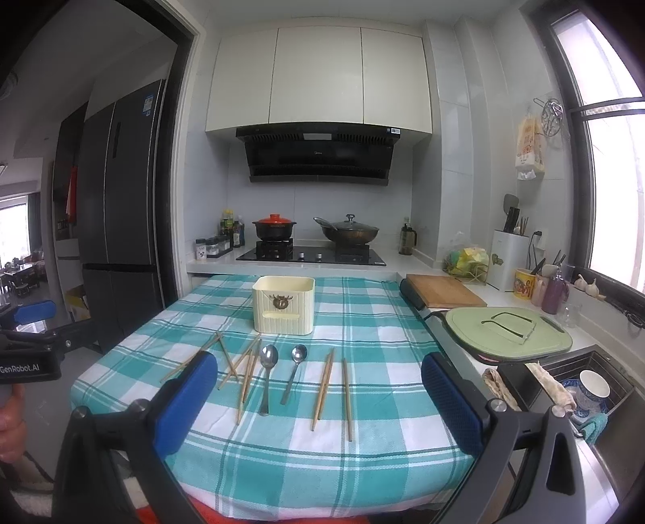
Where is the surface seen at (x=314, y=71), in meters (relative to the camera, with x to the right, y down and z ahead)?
(-0.019, -1.126, 0.993)

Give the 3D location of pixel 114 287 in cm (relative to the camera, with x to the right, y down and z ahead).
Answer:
(-124.8, 5.6, 114.0)

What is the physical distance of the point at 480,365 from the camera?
0.387m

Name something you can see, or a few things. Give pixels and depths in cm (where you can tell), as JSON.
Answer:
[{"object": "wooden cutting board", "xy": [444, 291], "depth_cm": 77.1}, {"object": "sink", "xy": [580, 386]}, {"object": "green lidded pan", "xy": [507, 332], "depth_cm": 47.0}]

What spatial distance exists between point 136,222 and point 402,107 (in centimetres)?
152.6

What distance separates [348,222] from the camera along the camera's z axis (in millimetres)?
1326

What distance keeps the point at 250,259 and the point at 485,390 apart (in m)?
1.121

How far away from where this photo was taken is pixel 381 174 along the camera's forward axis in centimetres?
140.1

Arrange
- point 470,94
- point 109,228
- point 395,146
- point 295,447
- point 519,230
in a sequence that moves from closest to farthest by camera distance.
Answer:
point 295,447 < point 519,230 < point 470,94 < point 109,228 < point 395,146

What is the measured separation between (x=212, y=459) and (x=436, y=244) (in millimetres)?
1213

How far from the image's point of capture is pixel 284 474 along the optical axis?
0.261 meters

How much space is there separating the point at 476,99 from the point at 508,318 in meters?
1.089

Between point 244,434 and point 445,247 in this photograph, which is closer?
point 244,434

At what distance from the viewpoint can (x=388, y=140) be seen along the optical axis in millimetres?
1185

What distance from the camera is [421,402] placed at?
392mm

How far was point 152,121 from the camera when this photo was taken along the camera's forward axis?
864 millimetres

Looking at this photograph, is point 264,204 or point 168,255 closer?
point 168,255

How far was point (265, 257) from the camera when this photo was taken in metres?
1.262
